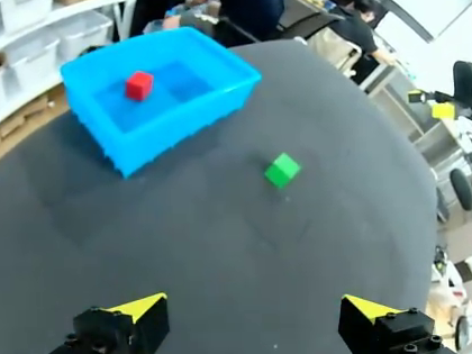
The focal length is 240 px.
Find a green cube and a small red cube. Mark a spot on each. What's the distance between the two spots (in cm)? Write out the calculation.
Green cube: at (282, 171), depth ≈ 29.7 cm
Small red cube: at (139, 82), depth ≈ 25.6 cm
Offset across the image ≈ 22.3 cm
Depth offset = 29.7 - 25.6 = 4.1 cm
Straight-line distance = √(offset across the image² + depth offset²) = √(22.3² + 4.1²) = 22.7 cm
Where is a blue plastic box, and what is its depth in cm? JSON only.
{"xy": [205, 82], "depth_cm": 34.6}
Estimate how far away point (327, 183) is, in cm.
36.9
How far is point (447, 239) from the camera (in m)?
1.617
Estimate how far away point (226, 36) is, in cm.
90.9
